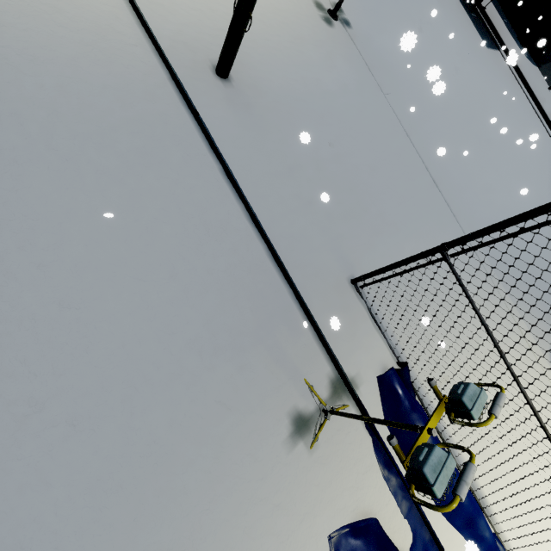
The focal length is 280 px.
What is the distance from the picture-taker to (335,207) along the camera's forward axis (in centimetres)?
454

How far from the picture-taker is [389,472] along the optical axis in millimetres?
3701

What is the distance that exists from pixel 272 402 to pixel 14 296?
2724 millimetres

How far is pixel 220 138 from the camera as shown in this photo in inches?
150

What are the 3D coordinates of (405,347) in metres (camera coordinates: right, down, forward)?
(2.07, 1.14, 4.38)

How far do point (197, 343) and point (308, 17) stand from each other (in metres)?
7.07

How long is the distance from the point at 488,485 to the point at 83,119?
25.2ft

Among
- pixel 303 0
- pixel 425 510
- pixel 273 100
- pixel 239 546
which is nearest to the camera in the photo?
pixel 239 546

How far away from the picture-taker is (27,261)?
252cm

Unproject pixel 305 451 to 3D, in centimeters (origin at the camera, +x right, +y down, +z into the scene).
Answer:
(35, 208, 326)

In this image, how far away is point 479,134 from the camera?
32.1 ft

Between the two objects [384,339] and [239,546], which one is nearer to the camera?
[239,546]

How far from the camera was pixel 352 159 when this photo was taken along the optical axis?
5.16 m

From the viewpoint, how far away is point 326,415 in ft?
11.1

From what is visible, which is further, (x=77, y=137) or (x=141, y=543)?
(x=77, y=137)

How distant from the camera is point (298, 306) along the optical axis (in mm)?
3797

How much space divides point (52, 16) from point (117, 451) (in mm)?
4910

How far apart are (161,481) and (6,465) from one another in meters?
1.18

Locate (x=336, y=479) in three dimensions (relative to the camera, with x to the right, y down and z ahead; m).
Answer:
(0.74, 2.47, 3.35)

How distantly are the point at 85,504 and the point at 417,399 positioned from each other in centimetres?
419

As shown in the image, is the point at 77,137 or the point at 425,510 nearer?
the point at 77,137

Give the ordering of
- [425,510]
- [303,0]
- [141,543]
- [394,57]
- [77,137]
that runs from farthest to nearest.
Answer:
[394,57] > [303,0] > [425,510] > [77,137] > [141,543]

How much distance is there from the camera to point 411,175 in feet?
19.8
